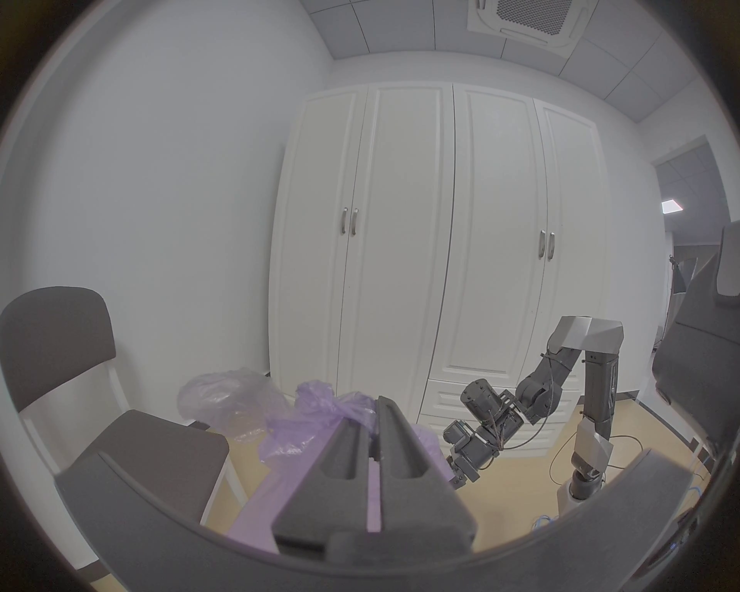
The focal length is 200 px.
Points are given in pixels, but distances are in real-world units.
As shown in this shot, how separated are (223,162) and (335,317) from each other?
0.91 meters

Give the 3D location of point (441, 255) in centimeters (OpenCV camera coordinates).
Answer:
(27.0, -15.4, 70.9)

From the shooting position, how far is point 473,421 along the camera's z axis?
0.71 m

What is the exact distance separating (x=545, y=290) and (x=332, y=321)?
891 mm

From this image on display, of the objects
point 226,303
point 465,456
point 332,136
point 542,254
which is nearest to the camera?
point 465,456

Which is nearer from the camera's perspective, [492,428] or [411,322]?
[492,428]

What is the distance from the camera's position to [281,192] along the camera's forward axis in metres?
0.84

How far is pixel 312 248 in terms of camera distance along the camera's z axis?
0.83 metres

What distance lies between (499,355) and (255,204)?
140.1cm

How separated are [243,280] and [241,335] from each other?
31.1 centimetres

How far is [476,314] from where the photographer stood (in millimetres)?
703

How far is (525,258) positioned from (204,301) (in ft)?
4.50

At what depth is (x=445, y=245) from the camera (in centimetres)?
70.1

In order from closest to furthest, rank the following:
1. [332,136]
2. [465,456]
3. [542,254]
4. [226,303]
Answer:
[465,456] → [542,254] → [332,136] → [226,303]

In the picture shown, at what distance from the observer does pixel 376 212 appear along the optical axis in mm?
748

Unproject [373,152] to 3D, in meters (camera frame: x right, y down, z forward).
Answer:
(0.018, -0.602, 0.719)

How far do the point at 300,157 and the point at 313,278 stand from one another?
58.8 cm

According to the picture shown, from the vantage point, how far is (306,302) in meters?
0.87

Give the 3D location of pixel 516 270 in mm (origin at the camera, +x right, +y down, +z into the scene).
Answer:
(560, -98, 649)

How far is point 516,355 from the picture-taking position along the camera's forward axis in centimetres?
67.8

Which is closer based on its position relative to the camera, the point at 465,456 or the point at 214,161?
the point at 465,456

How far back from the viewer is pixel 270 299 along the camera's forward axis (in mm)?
918

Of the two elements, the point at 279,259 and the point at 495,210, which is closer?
the point at 495,210
